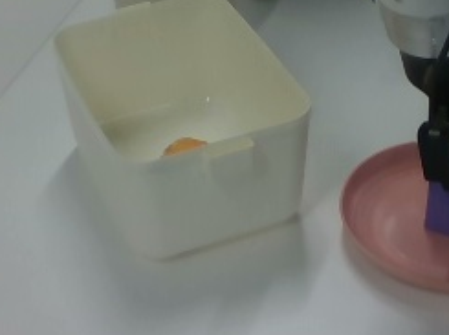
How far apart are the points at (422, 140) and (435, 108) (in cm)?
3.1
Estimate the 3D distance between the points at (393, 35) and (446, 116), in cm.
9.2
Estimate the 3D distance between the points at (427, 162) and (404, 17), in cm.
14.5
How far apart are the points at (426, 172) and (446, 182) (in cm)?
1.8
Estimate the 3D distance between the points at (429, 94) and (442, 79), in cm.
2.4
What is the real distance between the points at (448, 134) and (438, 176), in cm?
5.1
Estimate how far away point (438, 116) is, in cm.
90.8
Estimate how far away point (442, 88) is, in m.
0.89
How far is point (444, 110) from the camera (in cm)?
91.1
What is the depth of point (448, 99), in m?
0.90
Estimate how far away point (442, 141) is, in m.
0.89
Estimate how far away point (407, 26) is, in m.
0.84
